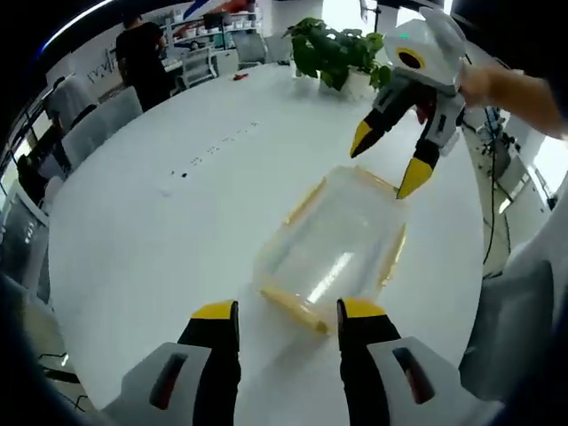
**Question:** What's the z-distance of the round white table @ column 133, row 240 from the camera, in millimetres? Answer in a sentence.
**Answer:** From where the picture was taken, the round white table @ column 133, row 240 is about 233 millimetres away.

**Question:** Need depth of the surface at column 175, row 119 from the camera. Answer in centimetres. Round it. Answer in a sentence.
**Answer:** Relative to the camera, the surface at column 175, row 119 sits at a depth of 46 centimetres.

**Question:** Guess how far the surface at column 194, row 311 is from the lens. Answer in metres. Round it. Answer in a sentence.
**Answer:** From where the picture was taken, the surface at column 194, row 311 is about 0.19 metres away.

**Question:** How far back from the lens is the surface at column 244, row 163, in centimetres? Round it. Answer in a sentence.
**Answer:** From where the picture was taken, the surface at column 244, row 163 is about 33 centimetres away.

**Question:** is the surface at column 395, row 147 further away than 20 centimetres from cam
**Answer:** yes

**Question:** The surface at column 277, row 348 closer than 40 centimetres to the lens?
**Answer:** yes

